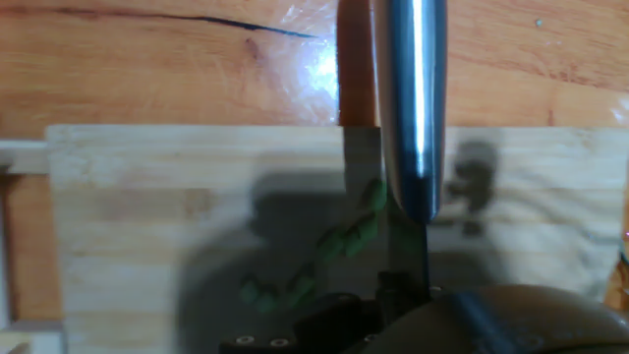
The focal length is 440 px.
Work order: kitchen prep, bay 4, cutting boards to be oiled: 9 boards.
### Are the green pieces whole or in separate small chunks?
In separate small chunks

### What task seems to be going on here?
Cutting up green vegetables

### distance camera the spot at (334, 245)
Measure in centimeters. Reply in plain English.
The camera depth at the spot at (334, 245) is 26.4 cm.

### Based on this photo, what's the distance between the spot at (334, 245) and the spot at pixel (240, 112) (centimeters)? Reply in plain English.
Going straight from the spot at (334, 245) to the spot at pixel (240, 112) covers 9.8 cm.

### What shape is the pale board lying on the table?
The pale board is rectangular.

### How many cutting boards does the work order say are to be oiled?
The work order says 9 boards are to be oiled.

